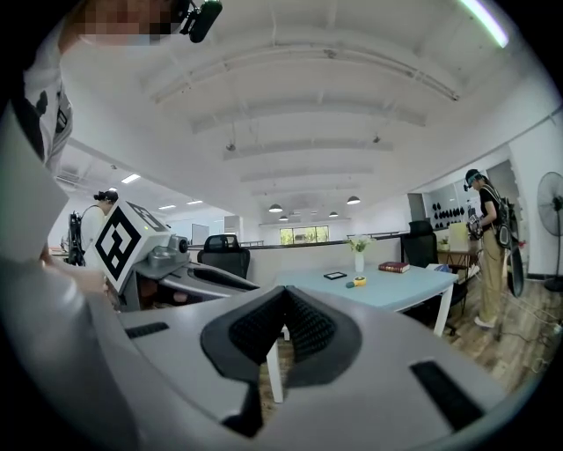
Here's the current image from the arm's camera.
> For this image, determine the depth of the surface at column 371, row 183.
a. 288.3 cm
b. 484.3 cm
b.
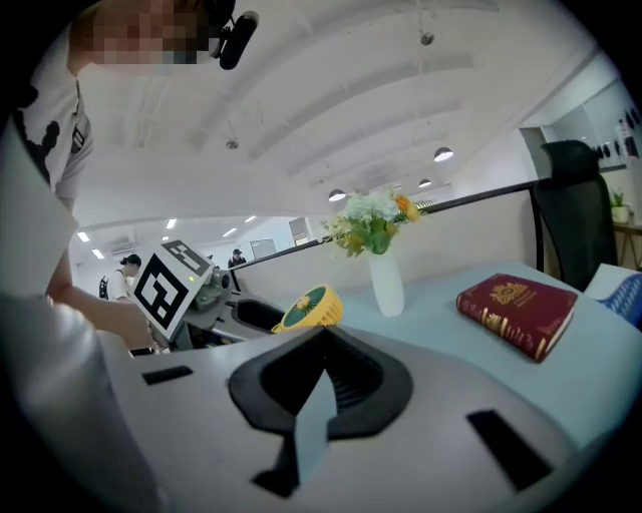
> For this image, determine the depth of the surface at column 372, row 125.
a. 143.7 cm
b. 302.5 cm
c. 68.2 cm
b.
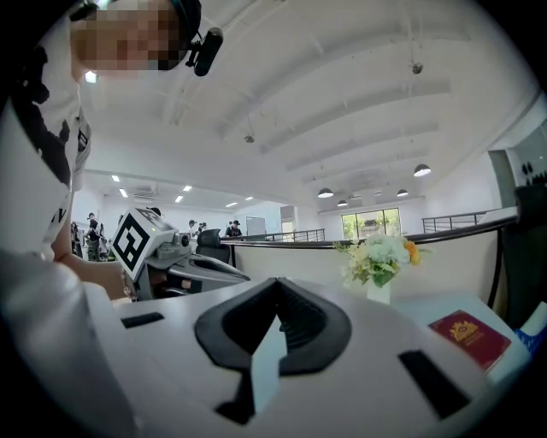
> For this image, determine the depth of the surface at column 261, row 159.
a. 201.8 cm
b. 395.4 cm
b.
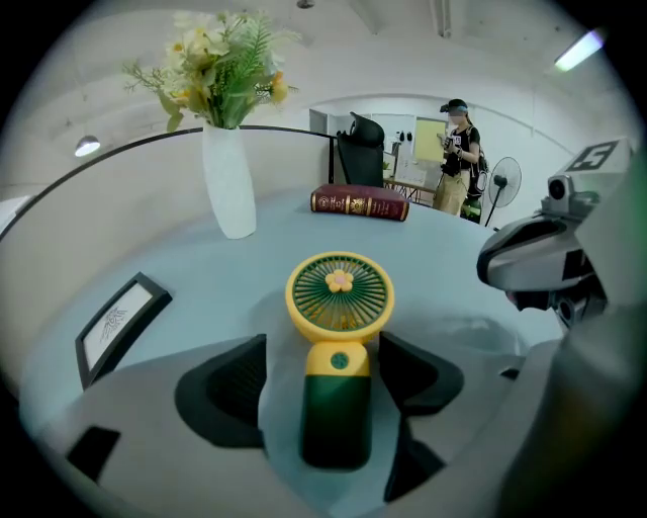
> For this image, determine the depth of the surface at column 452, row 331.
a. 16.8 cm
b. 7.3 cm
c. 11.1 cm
c.
